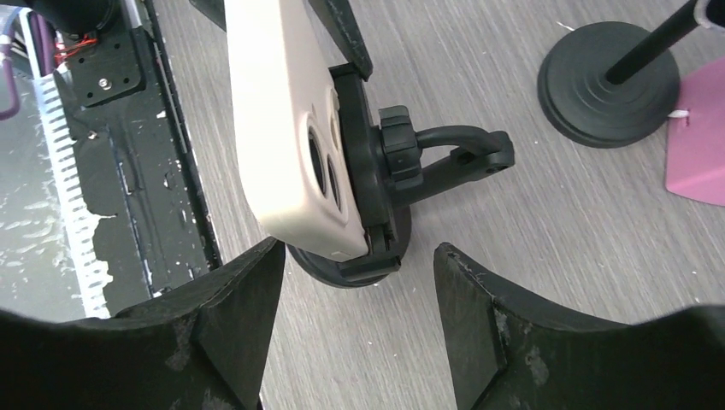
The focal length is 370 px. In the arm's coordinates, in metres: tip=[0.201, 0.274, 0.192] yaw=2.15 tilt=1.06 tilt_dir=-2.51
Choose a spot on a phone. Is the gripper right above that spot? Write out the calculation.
Phone: pixel (291, 157)
Going straight down, the gripper lands at: (356, 247)
Gap right in the picture ≈ -0.005 m
Gap up in the picture ≈ 0.013 m
Picture right, in the arm's axes = (cos(yaw), sin(yaw)) = (cos(2.15), sin(2.15)) = (-0.547, 0.837)
Picture up, in the arm's axes = (-sin(yaw), cos(yaw)) = (-0.837, -0.547)
Move = gap right × picture right + gap up × picture up = -0.005 × (-0.547, 0.837) + 0.013 × (-0.837, -0.547) = (-0.008, -0.011) m
New position = tip + move = (0.201, 0.274) + (-0.008, -0.011) = (0.193, 0.263) m
Distance to move = √((-0.008)² + (-0.011)²) = 0.014 m
Lined up (within 0.02 m)? 0.014 < 0.02, so yes
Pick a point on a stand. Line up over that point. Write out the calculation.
Stand: pixel (608, 93)
Going straight down, the gripper lands at: (356, 247)
Gap right in the picture ≈ 0.194 m
Gap up in the picture ≈ 0.140 m
Picture right, in the arm's axes = (cos(yaw), sin(yaw)) = (cos(2.15), sin(2.15)) = (-0.547, 0.837)
Picture up, in the arm's axes = (-sin(yaw), cos(yaw)) = (-0.837, -0.547)
Move = gap right × picture right + gap up × picture up = 0.194 × (-0.547, 0.837) + 0.140 × (-0.837, -0.547) = (-0.223, 0.086) m
New position = tip + move = (0.201, 0.274) + (-0.223, 0.086) = (-0.022, 0.360) m
Distance to move = √((-0.223)² + 0.086²) = 0.239 m
Already lined up (within 0.02 m)? 0.239 ≥ 0.02, so no
